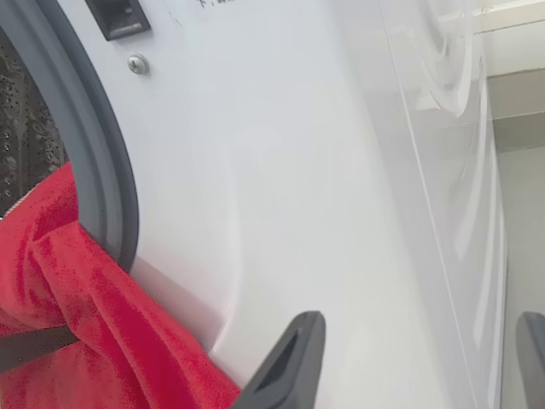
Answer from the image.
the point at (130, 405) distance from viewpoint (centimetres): 30.4
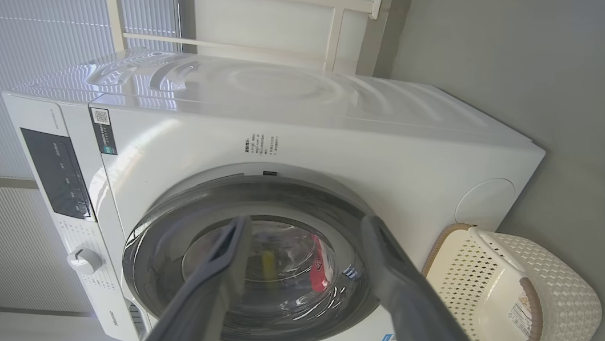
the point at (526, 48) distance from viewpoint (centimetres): 50.4
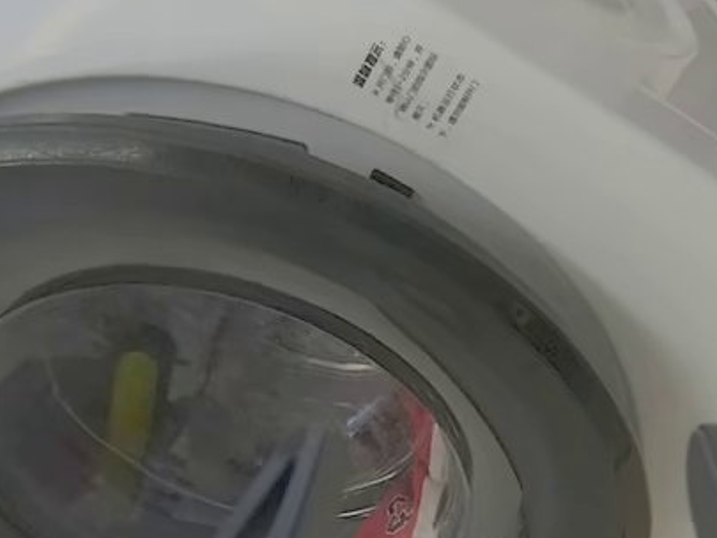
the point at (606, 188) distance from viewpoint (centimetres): 35.6
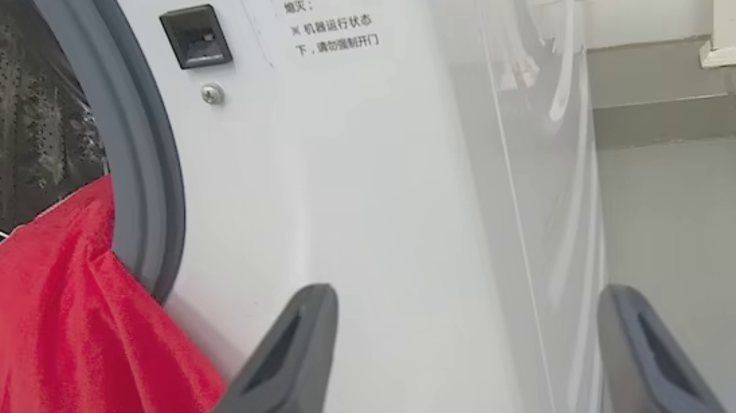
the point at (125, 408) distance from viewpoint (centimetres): 32.9
